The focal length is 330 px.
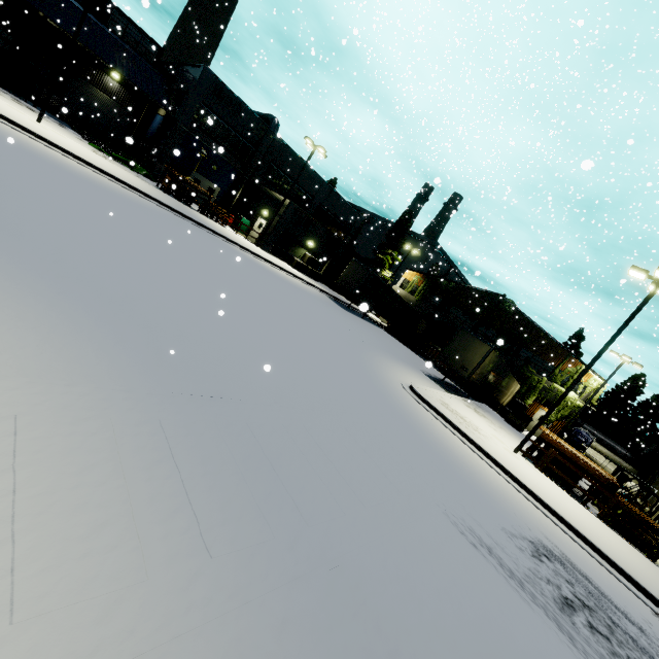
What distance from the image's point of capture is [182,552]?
9.83 feet

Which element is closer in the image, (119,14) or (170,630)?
(170,630)

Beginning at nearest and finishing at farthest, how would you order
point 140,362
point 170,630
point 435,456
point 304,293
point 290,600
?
point 170,630, point 290,600, point 140,362, point 435,456, point 304,293

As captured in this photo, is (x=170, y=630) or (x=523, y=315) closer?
(x=170, y=630)

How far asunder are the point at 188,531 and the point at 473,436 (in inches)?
505

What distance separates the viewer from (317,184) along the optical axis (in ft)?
128

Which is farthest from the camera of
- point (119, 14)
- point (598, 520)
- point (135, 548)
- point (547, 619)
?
point (119, 14)

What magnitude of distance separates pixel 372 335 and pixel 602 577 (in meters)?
18.0

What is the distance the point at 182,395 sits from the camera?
16.4 feet

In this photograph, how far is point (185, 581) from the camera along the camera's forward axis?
2791mm

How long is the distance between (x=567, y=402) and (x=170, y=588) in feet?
119

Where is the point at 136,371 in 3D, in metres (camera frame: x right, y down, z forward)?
(-2.83, 0.61, 4.84)

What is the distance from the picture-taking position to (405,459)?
7.90 metres

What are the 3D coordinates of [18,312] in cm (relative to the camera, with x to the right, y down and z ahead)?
(-419, -23, 444)

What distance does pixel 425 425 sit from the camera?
1164 centimetres

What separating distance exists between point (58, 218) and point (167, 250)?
11.8ft

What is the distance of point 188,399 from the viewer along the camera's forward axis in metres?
5.01

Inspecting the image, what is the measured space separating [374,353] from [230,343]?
11.8 m

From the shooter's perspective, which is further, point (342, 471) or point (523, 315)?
point (523, 315)

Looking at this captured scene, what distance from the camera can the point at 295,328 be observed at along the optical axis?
41.7ft

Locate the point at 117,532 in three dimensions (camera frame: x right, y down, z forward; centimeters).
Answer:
(-181, 174, 281)

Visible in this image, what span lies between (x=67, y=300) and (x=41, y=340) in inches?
55.5

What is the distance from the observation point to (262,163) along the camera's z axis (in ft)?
111
